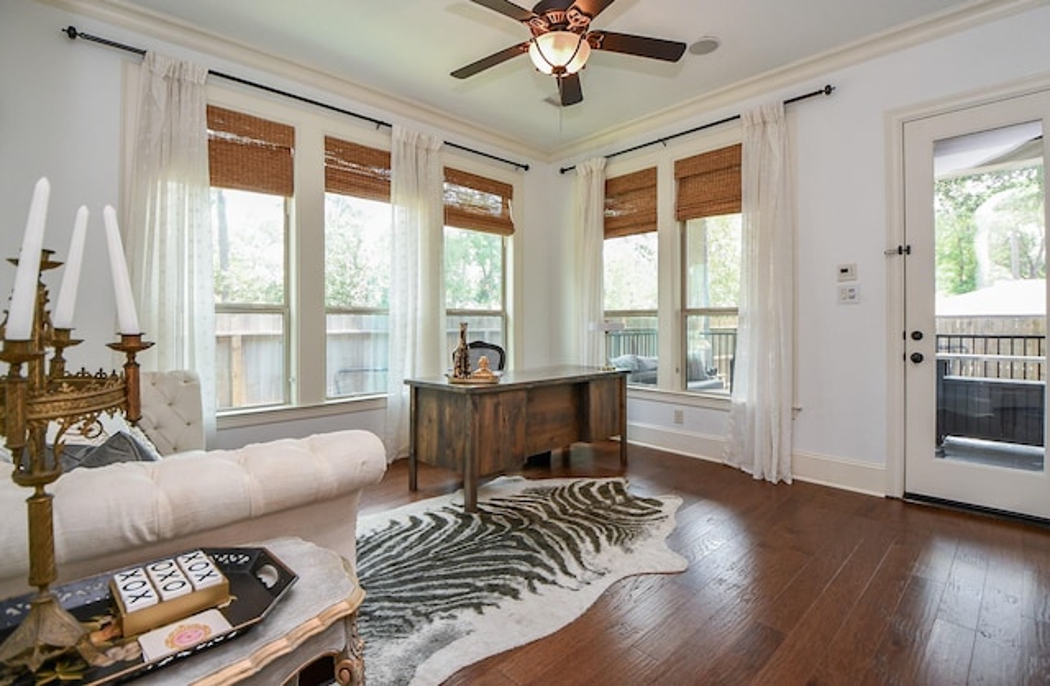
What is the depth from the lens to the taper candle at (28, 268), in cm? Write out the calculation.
Opposite edges: (40, 178), (16, 341)
True size across the view: about 24.1 cm
Apparent size = sqrt((40 - 16)^2 + (341 - 178)^2) = 165 px
Focal length: about 490 px
Distance from the camera = focal length * true size / apparent size = 490 * 24.1 / 165 = 71.6 cm
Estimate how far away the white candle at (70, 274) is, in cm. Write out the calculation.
Opposite edges: (80, 206), (61, 329)
True size across the view: about 21.4 cm
Apparent size = sqrt((80 - 61)^2 + (329 - 206)^2) = 124 px
Distance from the camera = focal length * true size / apparent size = 490 * 21.4 / 124 = 84.6 cm
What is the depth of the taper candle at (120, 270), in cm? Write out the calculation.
Opposite edges: (104, 207), (130, 335)
True size across the view: about 23.1 cm
Apparent size = sqrt((130 - 104)^2 + (335 - 207)^2) = 131 px
Distance from the camera = focal length * true size / apparent size = 490 * 23.1 / 131 = 86.4 cm
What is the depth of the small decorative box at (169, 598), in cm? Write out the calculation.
Opposite edges: (117, 613), (228, 579)
True size across the view: about 20.1 cm
Apparent size = sqrt((228 - 117)^2 + (613 - 579)^2) = 116 px
Distance from the camera = focal length * true size / apparent size = 490 * 20.1 / 116 = 84.9 cm
